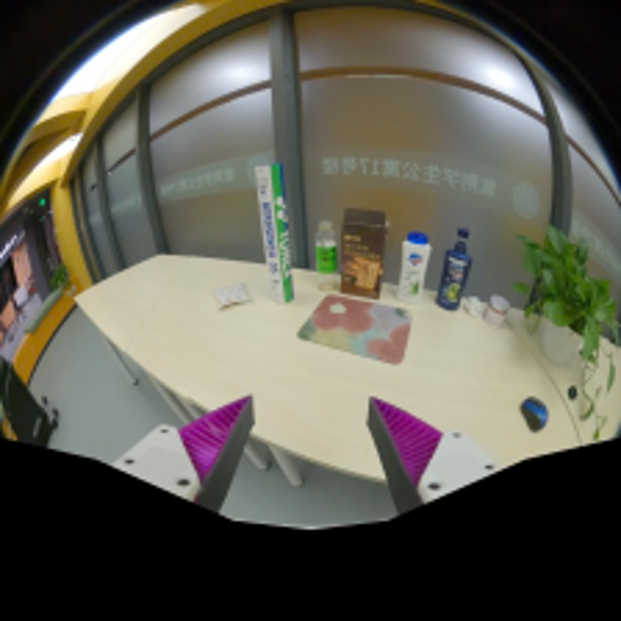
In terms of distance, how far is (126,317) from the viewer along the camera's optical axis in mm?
691

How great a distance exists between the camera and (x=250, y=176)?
0.838 m

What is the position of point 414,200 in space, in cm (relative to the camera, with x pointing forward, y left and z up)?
(67.7, -33.4, 35.1)

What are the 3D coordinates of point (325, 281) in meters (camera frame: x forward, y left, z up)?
(0.723, -0.044, 0.085)

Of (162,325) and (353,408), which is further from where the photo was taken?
(162,325)

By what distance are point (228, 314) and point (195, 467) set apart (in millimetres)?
631

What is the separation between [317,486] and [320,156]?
132.3 centimetres

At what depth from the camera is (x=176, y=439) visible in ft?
0.284

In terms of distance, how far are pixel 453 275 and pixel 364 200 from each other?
0.384 m

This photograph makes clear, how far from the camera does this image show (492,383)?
15.94 inches

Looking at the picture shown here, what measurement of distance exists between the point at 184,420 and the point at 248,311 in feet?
2.040

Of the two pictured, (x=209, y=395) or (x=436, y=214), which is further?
(x=436, y=214)

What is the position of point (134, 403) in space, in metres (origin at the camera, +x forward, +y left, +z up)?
(1.175, 1.157, -0.614)

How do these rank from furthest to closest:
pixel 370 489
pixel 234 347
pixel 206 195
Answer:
1. pixel 206 195
2. pixel 370 489
3. pixel 234 347

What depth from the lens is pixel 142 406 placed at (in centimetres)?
116.8

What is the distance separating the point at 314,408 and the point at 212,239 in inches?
39.56

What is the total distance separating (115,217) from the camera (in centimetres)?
143.0

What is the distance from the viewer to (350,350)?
529 millimetres

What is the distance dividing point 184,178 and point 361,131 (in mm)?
872

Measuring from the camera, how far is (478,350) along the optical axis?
49.2cm

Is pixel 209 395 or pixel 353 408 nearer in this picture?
pixel 353 408

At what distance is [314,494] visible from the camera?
0.835m

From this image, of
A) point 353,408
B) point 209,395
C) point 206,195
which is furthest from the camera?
point 206,195
